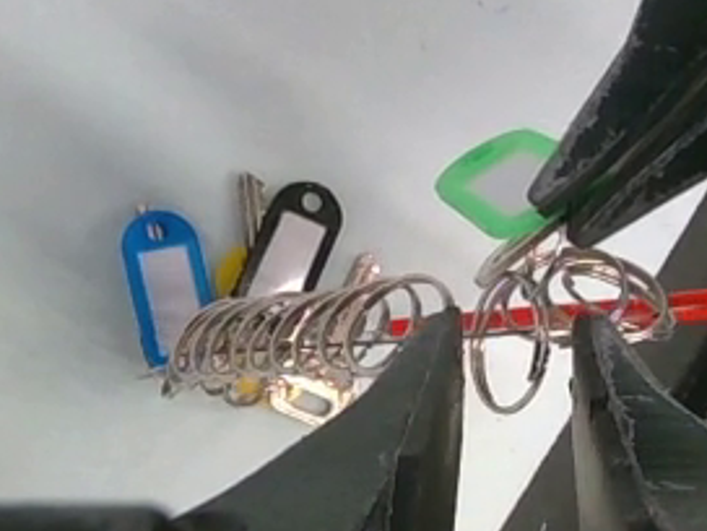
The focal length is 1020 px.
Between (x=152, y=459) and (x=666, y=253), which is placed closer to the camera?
(x=152, y=459)

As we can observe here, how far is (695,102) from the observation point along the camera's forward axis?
12.0 cm

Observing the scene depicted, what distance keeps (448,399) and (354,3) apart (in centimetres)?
21.0

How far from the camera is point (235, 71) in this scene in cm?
31.5

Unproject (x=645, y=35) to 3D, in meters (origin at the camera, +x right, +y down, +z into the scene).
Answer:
(0.035, -0.027, 0.116)

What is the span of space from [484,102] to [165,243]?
108 mm

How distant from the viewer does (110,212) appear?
310mm

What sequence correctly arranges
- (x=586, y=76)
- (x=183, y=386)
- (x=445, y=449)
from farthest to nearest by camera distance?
(x=586, y=76) → (x=183, y=386) → (x=445, y=449)

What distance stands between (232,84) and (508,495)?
15.4 centimetres

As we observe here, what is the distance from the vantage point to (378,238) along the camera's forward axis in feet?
1.05

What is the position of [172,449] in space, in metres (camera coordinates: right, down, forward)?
(-0.051, 0.053, 0.311)

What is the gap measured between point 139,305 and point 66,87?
0.07m

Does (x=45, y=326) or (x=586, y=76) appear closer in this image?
(x=45, y=326)

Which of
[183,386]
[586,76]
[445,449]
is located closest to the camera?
[445,449]

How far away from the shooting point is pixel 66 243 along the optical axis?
12.14 inches

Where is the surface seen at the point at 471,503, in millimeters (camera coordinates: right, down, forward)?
(38, 75, 323)

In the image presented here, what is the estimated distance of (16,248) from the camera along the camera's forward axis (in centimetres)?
30.7

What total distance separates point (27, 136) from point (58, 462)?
93 mm

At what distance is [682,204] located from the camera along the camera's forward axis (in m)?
0.34

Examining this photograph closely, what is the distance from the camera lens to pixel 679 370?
1.126ft

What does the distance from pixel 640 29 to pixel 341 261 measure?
0.21 metres

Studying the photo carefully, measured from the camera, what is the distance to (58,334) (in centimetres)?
30.8
